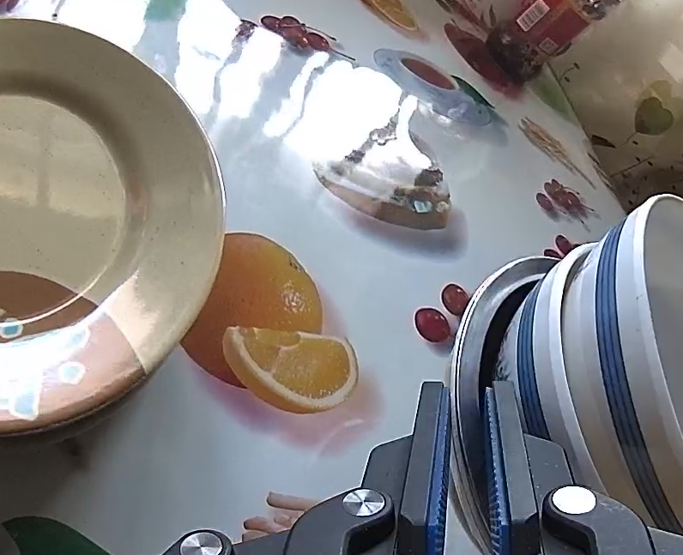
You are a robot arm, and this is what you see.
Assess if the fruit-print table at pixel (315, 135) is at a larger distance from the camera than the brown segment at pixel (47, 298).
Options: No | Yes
Yes
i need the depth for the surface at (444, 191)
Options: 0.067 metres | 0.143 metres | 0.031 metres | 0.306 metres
0.306 metres
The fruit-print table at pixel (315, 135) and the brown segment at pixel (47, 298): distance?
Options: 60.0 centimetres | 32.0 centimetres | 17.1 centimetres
17.1 centimetres
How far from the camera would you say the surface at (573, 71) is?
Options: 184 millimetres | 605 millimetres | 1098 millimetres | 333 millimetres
605 millimetres
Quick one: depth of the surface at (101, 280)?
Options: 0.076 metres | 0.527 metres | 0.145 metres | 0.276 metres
0.145 metres
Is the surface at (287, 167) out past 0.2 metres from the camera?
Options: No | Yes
Yes
